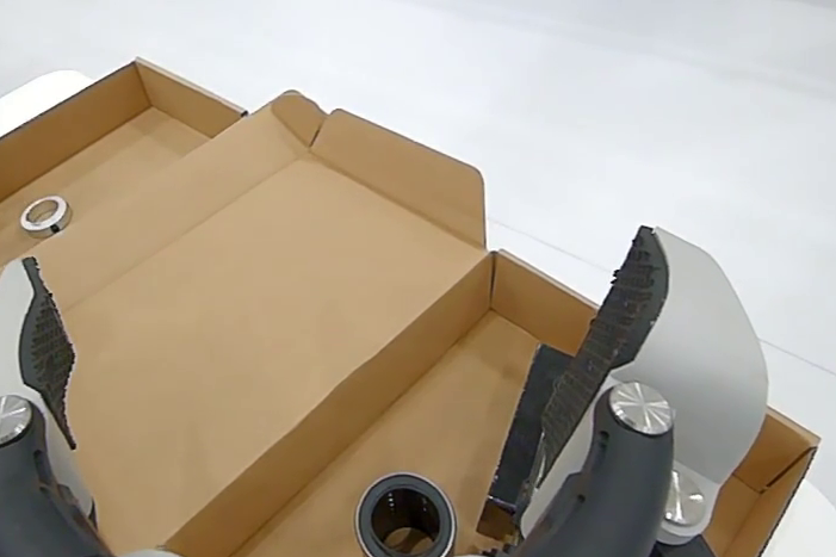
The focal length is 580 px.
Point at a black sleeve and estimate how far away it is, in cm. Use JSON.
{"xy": [403, 520], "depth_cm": 32.3}
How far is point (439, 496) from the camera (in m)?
0.29
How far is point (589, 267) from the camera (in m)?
1.25
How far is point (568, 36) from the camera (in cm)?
185.7
